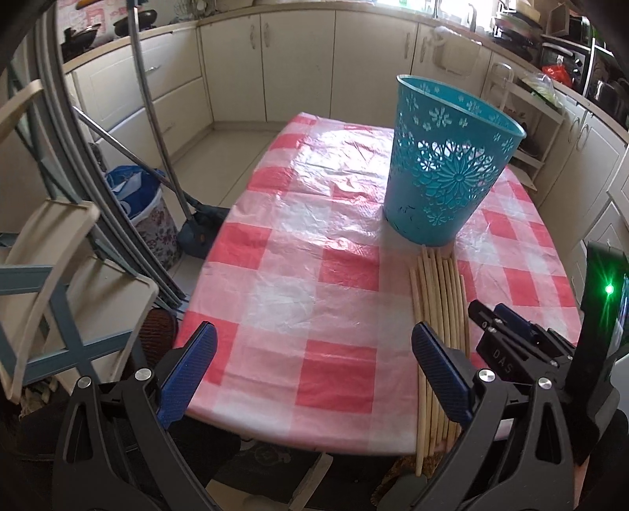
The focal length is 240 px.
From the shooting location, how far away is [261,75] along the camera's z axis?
1.008 metres

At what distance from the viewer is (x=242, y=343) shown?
0.177 m

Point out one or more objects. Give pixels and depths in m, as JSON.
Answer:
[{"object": "table", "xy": [299, 283], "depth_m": 0.216}, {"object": "blue plastic basket", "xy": [444, 165], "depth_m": 0.168}, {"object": "broom", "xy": [157, 130], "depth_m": 0.381}]

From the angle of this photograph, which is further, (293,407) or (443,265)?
(443,265)

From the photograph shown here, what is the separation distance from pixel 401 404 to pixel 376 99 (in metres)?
1.253

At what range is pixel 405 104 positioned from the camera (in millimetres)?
165

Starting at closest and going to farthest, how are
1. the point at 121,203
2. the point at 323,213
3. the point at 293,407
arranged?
the point at 293,407 < the point at 323,213 < the point at 121,203

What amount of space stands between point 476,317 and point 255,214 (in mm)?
251

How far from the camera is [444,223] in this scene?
219 mm

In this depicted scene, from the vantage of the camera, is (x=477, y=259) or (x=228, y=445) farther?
(x=228, y=445)

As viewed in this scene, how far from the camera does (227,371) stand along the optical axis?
0.161m

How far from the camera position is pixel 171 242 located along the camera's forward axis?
690mm

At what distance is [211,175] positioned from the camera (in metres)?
1.044

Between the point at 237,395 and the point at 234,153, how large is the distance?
124.7 centimetres

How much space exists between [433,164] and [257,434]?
0.824 ft

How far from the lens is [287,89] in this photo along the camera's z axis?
1.061 m

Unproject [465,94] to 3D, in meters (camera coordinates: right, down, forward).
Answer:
(0.178, -0.187, 0.192)

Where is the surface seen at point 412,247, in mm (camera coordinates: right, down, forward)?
(109, -9, 249)
